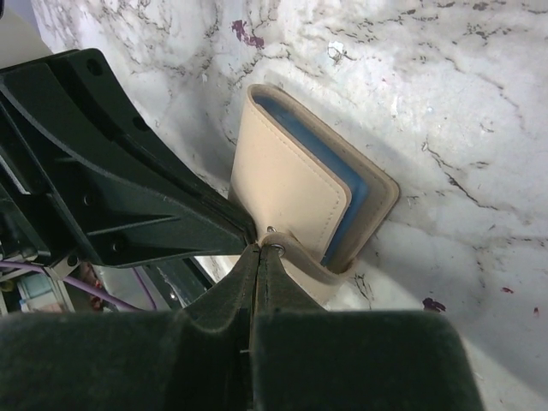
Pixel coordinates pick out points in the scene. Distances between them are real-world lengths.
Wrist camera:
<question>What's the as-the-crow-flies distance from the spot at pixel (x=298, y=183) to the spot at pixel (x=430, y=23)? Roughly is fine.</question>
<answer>Close to 7 centimeters.</answer>
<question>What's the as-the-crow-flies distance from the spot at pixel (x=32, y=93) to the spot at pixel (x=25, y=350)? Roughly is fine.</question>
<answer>Close to 14 centimeters.</answer>
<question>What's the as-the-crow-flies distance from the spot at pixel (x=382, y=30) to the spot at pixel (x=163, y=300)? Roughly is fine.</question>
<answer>Close to 45 centimeters.</answer>
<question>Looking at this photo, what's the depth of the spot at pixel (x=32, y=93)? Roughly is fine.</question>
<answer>It's 13 centimeters away.</answer>
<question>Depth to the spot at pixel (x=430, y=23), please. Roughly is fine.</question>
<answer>The depth is 10 centimeters.</answer>
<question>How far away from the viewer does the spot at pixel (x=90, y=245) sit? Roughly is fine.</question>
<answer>17 centimeters.</answer>
